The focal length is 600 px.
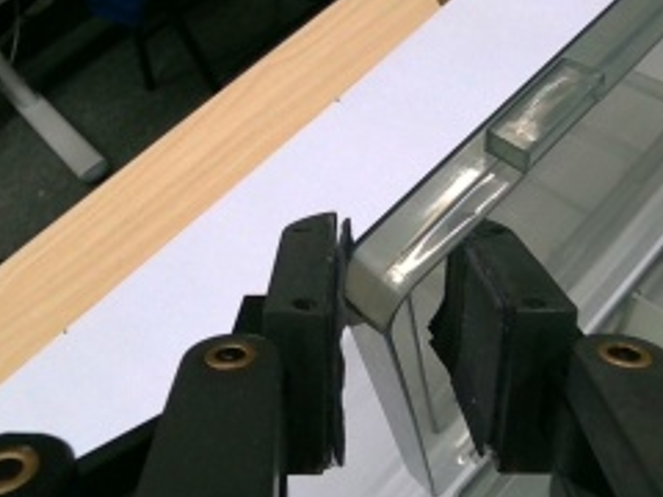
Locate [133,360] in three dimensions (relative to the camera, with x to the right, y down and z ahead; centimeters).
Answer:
(-9.4, 5.4, 28.9)

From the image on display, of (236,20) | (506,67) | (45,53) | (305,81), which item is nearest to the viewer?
(506,67)

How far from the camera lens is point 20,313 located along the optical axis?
1.143 ft

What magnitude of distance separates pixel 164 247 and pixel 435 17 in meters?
0.220

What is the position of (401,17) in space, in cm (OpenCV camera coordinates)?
(5.1, -16.4, 42.8)

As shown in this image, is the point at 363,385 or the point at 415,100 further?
the point at 415,100

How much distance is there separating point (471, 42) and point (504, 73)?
1.38 inches

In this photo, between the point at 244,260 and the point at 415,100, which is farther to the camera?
the point at 415,100

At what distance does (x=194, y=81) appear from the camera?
1513 millimetres

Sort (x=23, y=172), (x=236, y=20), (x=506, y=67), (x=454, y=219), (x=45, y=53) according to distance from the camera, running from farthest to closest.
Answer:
(x=45, y=53) → (x=236, y=20) → (x=23, y=172) → (x=506, y=67) → (x=454, y=219)

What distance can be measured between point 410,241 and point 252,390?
4.1 centimetres

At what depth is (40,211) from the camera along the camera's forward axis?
1.355 meters

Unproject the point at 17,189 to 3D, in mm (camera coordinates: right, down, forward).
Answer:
(-722, -136, 1411)

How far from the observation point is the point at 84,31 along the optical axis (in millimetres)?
1744

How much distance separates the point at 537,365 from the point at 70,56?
1853 millimetres

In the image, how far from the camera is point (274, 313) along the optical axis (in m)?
0.081

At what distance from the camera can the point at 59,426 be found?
27.7 centimetres

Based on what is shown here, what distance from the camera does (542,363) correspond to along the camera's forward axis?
0.263ft

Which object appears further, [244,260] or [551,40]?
[551,40]

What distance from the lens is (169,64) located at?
157.4cm

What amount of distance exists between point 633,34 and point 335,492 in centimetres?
19.3

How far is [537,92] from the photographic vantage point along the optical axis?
0.325ft

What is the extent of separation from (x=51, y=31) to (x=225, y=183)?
1.687 m
